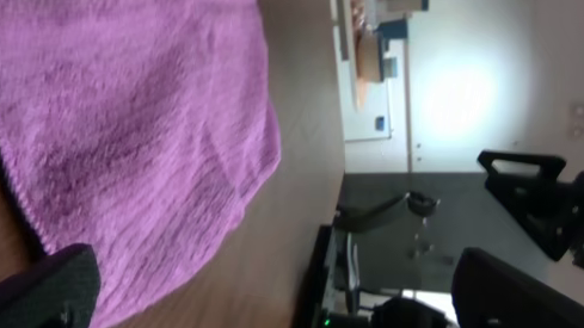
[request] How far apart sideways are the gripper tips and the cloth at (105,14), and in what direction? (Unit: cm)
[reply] 7.6 centimeters to the left.
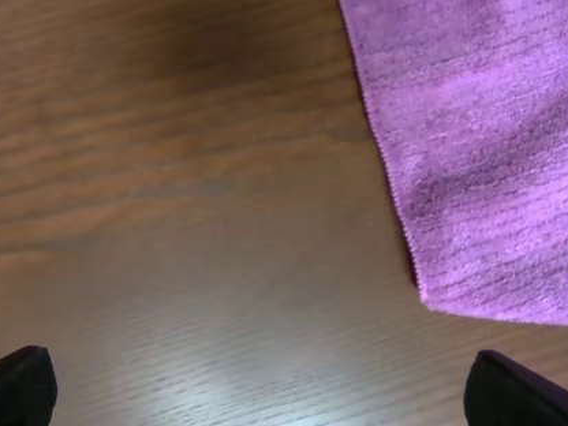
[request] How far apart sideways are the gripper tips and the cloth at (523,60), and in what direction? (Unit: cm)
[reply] 15.0 centimeters to the right.
